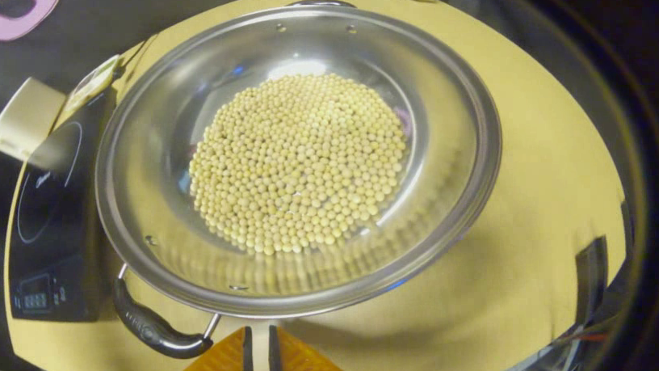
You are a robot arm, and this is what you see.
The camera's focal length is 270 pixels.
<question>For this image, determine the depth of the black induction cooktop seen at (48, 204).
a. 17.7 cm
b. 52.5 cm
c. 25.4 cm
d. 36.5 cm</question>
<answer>a</answer>
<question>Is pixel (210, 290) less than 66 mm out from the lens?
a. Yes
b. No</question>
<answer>b</answer>
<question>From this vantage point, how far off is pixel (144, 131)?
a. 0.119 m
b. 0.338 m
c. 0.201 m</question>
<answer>c</answer>
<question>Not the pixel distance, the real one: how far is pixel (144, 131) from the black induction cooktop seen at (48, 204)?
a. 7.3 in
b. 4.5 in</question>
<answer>a</answer>
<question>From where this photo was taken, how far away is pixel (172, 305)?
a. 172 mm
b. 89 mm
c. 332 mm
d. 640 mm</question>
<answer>a</answer>
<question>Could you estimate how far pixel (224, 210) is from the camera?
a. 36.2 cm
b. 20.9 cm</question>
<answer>b</answer>
